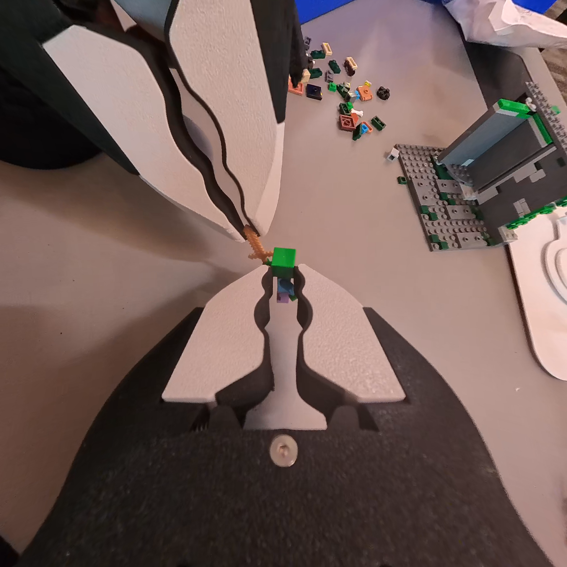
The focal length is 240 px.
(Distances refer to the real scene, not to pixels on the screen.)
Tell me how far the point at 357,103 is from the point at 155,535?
0.355m

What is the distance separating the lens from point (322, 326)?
3.39 inches

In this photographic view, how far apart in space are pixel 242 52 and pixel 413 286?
0.681ft

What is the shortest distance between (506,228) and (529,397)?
0.162 metres

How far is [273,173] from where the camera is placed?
0.334 feet

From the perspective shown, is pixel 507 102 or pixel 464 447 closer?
pixel 464 447

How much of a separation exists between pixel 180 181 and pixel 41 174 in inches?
5.65

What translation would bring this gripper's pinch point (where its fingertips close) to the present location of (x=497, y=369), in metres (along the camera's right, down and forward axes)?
(0.191, 0.085, 0.069)

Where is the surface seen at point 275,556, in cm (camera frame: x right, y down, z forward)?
(-0.1, 4.3, 3.7)

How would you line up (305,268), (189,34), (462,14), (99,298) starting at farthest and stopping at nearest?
(462,14)
(99,298)
(305,268)
(189,34)

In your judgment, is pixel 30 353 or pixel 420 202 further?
pixel 420 202

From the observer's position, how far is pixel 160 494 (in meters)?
0.043

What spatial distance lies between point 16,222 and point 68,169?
49mm

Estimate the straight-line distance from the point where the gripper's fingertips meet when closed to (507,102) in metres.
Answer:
0.249

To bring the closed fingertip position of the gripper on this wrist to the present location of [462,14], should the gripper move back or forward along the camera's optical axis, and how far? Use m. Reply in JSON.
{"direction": "forward", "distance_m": 0.221}

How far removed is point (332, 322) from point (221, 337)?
4.0cm

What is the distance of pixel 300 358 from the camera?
0.075 metres

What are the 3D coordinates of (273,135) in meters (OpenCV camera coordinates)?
(-0.004, -0.056, 0.091)

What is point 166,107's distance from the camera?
0.278ft

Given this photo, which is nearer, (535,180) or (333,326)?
(333,326)

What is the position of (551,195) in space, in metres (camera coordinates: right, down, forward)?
(0.233, -0.077, 0.206)

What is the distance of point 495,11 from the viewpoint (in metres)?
0.293

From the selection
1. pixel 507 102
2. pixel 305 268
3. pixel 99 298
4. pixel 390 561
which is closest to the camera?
pixel 390 561

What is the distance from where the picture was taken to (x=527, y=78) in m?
0.396

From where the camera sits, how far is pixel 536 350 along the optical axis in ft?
0.736

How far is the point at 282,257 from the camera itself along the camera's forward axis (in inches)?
4.93

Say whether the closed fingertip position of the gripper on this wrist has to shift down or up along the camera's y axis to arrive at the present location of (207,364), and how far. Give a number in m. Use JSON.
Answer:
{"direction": "down", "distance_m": 0.033}
